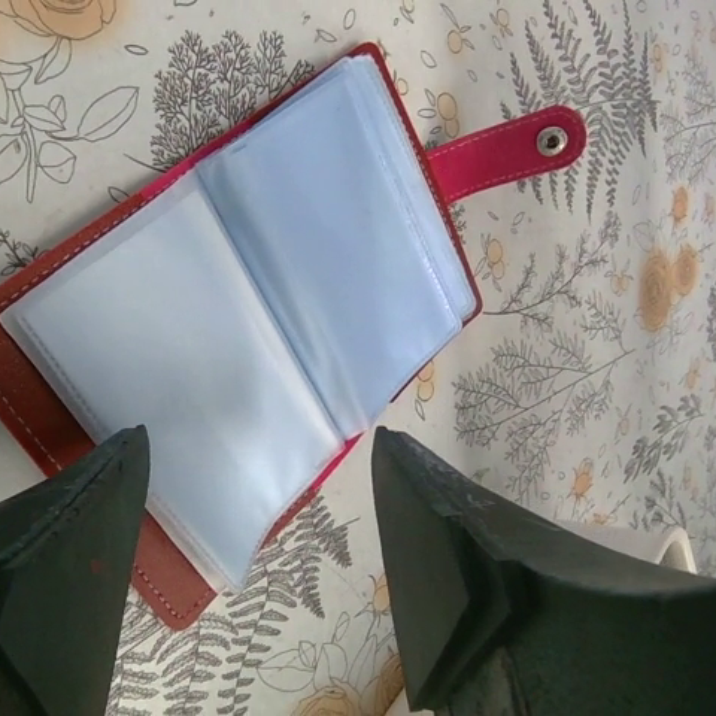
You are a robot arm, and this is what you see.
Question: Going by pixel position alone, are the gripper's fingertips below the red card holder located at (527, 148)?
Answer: Yes.

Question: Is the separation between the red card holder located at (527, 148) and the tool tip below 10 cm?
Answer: No.

